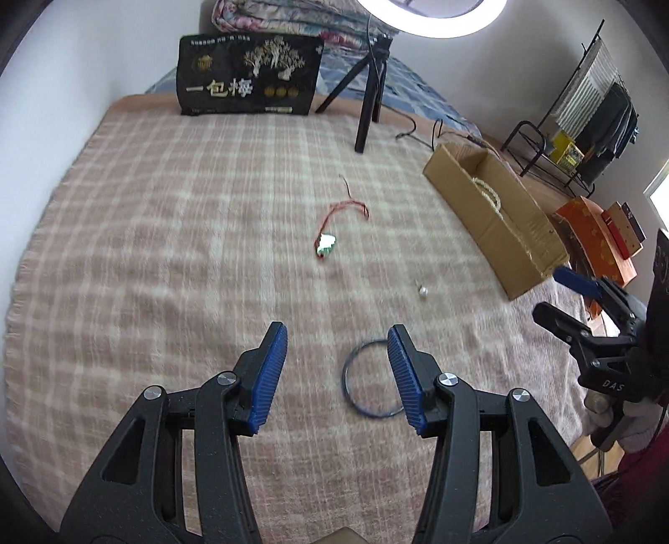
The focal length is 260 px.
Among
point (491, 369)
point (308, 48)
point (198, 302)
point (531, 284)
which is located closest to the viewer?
point (198, 302)

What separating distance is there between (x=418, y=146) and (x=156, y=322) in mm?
491

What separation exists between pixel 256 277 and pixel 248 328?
48mm

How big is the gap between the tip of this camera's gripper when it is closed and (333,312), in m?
0.094

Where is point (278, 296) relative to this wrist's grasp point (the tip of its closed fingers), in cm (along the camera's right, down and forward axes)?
(-4.9, -0.7, 8.8)

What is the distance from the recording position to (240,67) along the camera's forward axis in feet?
0.973

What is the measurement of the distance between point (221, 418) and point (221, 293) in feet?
0.533

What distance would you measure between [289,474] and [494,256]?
0.342m

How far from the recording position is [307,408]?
177 millimetres

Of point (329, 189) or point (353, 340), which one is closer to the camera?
point (353, 340)

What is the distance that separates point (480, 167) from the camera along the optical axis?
43.1cm

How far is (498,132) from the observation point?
1.702 m

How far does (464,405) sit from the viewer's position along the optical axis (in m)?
0.062

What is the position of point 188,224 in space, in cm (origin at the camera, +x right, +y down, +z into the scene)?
(-14.8, -4.0, 22.8)

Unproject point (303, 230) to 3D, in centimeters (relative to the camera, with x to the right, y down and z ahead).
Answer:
(-3.3, -3.5, 26.4)

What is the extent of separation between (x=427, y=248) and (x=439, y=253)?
18 mm

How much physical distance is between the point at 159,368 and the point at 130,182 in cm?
22.9

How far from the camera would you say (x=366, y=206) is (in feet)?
0.997

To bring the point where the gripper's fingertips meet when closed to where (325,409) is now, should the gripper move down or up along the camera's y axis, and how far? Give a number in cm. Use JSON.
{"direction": "down", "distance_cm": 7.9}

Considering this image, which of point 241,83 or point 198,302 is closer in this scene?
point 198,302

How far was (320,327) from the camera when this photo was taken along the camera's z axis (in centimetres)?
21.4

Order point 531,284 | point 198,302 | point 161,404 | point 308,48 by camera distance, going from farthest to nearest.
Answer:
point 308,48
point 531,284
point 198,302
point 161,404

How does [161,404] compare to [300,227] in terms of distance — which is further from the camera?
[300,227]

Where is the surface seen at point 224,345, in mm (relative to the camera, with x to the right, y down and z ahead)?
(-88, 64, 183)

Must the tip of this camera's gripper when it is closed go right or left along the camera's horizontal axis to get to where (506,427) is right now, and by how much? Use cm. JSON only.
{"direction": "right", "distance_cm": 5.4}

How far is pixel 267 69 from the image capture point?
1.029 ft

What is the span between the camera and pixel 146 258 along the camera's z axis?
195mm
